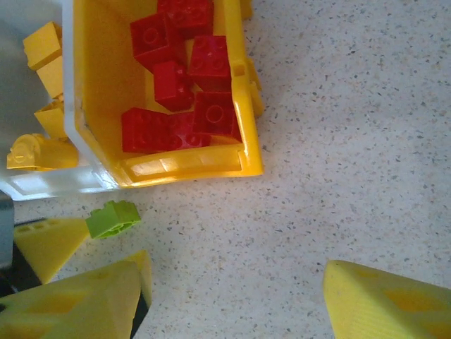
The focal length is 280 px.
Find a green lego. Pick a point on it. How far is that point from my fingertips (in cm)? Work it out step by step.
Where the fingertips would meet: pixel (230, 275), depth: about 9.3 cm
Green lego: pixel (113, 218), depth: about 23.0 cm
Ahead = object depth - fingertip depth = 23.0 - 9.3 = 13.7 cm
Right of the fingertips: about -9.6 cm
Down from the fingertips: about 0.4 cm
Distance = sqrt(ahead^2 + right^2 + down^2) = sqrt(13.7^2 + (-9.6)^2 + 0.4^2) = 16.7 cm
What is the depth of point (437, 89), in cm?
19.9
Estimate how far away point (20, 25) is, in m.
0.26
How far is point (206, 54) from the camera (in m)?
0.20
